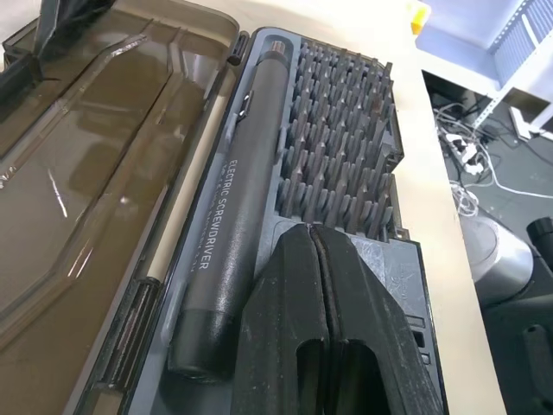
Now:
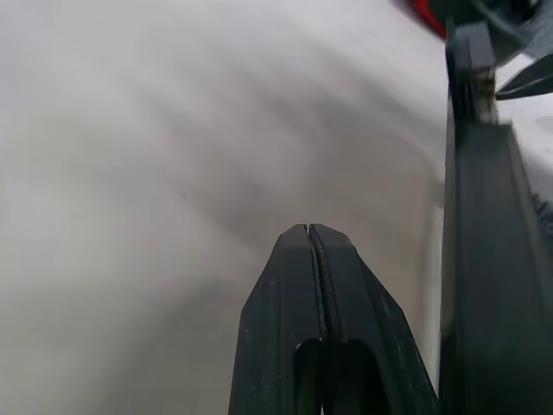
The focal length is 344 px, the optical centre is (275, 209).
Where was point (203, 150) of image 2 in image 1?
out of view
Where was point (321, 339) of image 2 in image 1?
on the gripper
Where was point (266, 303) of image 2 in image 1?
on the gripper
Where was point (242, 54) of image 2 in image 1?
out of view
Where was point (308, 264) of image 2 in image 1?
on the gripper
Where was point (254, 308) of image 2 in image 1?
on the gripper
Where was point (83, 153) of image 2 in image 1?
out of view
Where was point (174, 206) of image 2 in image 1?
out of view
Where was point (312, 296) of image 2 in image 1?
on the gripper
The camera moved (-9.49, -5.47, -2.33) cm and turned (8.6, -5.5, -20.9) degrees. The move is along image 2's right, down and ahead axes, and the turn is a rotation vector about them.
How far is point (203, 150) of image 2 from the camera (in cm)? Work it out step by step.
In image 1: out of view, so can't triangulate
Depth by eye: about 14.3 cm
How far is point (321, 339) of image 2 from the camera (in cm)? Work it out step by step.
In image 1: it moves with the camera, so can't triangulate
Depth by eye: about 5.8 cm
